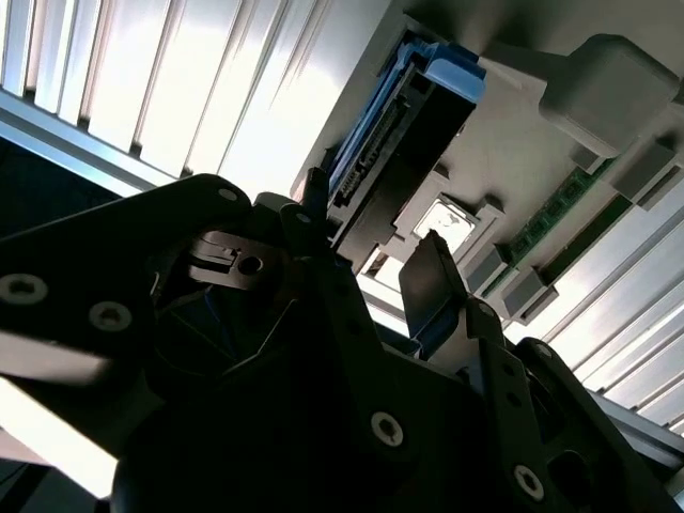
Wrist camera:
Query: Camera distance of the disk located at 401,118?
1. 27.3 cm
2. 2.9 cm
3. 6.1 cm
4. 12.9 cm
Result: 4
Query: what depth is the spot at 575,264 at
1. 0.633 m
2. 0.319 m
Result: 2
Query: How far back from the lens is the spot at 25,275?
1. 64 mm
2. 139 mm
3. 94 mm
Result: 1
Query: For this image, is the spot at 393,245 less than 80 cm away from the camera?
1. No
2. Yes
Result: 2
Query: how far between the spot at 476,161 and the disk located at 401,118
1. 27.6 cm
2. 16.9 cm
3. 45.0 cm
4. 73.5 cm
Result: 2
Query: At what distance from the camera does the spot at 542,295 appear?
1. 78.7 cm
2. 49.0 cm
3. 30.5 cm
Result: 3
